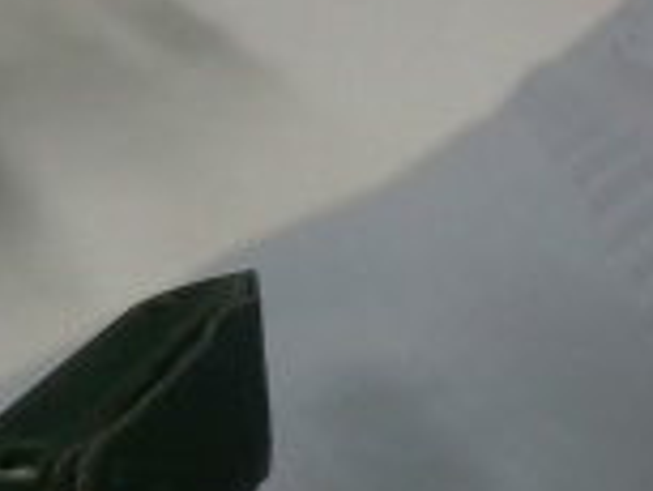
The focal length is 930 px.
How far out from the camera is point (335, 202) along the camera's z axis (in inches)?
10.77

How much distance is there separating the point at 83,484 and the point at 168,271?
0.672ft

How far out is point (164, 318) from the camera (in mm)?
87

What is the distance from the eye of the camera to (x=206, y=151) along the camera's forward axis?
31.2 centimetres

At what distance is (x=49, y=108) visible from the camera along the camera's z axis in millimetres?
360

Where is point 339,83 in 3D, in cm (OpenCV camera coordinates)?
(0.6, -5.5, 32.2)

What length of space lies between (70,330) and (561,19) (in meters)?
0.184

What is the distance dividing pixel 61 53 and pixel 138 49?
0.033m

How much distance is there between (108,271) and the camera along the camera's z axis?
280 millimetres

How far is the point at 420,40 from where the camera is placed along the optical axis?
329 millimetres

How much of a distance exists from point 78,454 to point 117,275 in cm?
21.1

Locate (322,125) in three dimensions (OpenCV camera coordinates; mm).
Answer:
(0, -38, 304)

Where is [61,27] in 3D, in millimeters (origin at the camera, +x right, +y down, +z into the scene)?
(-101, -87, 409)

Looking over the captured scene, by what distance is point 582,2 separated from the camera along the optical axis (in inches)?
12.63

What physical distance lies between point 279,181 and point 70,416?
21.8 centimetres

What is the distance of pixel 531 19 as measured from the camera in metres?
0.320

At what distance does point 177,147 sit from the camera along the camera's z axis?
1.045 feet
